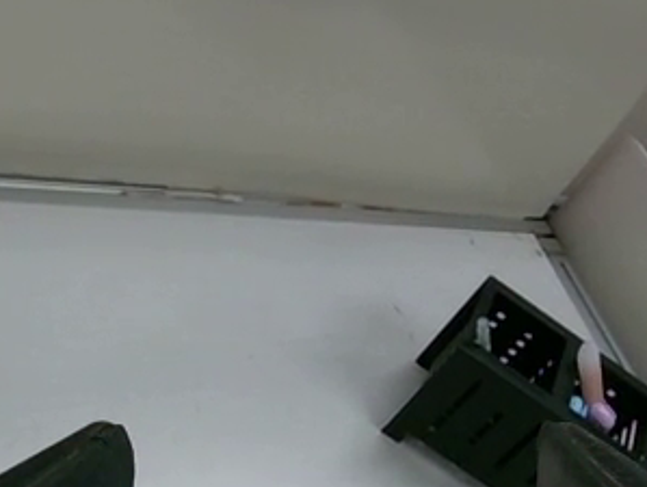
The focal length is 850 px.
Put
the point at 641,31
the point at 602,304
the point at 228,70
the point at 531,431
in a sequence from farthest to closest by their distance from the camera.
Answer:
the point at 602,304
the point at 641,31
the point at 228,70
the point at 531,431

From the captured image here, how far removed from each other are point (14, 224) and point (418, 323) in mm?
385

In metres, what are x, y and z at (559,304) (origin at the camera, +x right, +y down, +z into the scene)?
(0.275, 0.071, 0.974)

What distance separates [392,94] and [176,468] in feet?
1.376

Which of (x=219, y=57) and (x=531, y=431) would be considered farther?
(x=219, y=57)

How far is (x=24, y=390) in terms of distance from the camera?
24.08 inches

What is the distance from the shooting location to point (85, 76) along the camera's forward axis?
2.307 ft

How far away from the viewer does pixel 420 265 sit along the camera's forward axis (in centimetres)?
90.8

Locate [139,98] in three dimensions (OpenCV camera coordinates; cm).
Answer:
(-15.3, -11.9, 73.8)

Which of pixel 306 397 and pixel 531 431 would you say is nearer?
pixel 531 431

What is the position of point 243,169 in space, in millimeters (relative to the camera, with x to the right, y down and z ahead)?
(-77, -70, 849)

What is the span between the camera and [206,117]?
78.0 cm

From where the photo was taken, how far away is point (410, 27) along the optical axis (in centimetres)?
78.2

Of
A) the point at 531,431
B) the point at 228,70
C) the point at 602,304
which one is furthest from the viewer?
the point at 602,304

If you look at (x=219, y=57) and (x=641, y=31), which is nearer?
(x=219, y=57)

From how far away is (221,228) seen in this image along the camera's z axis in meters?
0.814

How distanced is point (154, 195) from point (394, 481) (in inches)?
13.56

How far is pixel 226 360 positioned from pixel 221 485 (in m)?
0.119

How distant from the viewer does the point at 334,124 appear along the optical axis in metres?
0.844

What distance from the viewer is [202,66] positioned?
0.735m

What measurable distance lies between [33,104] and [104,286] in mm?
155

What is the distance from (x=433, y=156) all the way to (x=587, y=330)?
0.271 m

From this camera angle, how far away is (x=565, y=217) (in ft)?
3.580
